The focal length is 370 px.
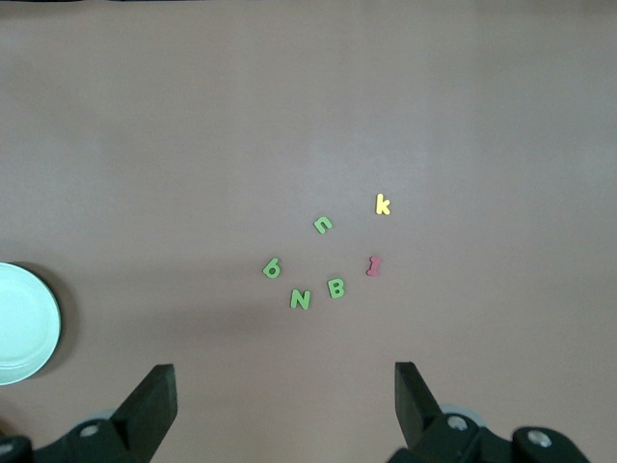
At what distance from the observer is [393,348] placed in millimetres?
643

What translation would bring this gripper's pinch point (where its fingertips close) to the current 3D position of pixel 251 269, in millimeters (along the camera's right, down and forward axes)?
(-88, 1, 463)

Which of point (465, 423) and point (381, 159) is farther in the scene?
point (381, 159)

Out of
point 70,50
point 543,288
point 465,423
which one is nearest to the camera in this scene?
point 465,423

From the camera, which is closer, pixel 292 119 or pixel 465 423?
pixel 465 423

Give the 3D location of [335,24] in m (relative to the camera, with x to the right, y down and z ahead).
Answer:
(0.042, -0.344, 0.611)

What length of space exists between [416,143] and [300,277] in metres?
0.299

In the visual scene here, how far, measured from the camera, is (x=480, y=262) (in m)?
0.641

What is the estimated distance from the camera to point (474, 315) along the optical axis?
0.646 m

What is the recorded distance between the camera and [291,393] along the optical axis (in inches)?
25.21

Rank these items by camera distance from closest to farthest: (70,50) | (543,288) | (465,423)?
(465,423) < (70,50) < (543,288)

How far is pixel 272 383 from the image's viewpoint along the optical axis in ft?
2.094

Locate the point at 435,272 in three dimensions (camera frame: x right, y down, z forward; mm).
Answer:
(214, 68, 639)

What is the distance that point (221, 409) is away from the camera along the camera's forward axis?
0.637 m

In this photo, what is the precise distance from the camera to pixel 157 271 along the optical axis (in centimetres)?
62.1

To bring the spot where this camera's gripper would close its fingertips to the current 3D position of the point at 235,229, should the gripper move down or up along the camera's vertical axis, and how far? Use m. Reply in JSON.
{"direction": "up", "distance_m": 0.066}

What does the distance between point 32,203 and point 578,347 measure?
969mm

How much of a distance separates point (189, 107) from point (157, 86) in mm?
62

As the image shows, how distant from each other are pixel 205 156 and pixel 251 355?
0.342m

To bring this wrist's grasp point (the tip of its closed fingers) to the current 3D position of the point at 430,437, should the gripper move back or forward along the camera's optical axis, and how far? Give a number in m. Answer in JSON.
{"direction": "back", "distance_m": 0.064}

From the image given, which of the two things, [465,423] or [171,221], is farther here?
[171,221]

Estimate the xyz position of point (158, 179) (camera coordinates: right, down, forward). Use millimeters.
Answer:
(-250, -88, 614)

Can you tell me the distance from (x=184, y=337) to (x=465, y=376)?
19.33 inches

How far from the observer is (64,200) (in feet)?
2.000

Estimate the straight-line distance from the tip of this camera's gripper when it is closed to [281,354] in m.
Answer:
0.496

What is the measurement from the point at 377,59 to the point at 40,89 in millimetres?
552

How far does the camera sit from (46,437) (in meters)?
0.628
